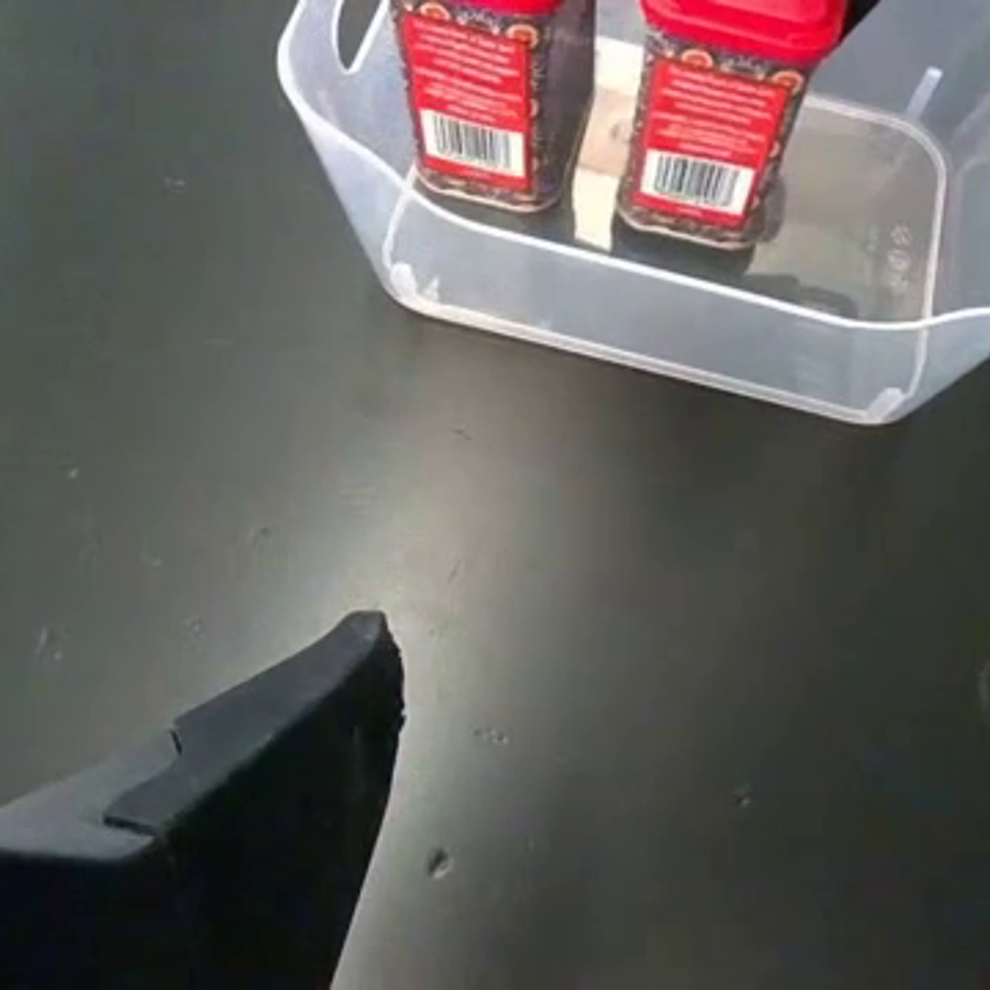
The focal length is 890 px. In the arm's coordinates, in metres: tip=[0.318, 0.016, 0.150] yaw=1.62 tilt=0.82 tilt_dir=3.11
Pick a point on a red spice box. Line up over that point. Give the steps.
Red spice box: pixel (732, 50)
Where the gripper would land: (602, 811)
Gap right in the picture ~ 0.021 m
Gap up in the picture ~ 0.158 m
Picture right, in the arm's axes = (cos(yaw), sin(yaw)) = (cos(1.62), sin(1.62)) = (-0.049, 0.999)
Picture up, in the arm's axes = (-sin(yaw), cos(yaw)) = (-0.999, -0.049)
Move = gap right * picture right + gap up * picture up = 0.021 * (-0.049, 0.999) + 0.158 * (-0.999, -0.049) = (-0.159, 0.013) m
Goal = tip + move = (0.318, 0.016) + (-0.159, 0.013) = (0.159, 0.029) m
Length of the move = sqrt((-0.159)**2 + 0.013**2) = 0.160 m
Lined up already (within 0.02 m)? 0.160 >= 0.02, so no
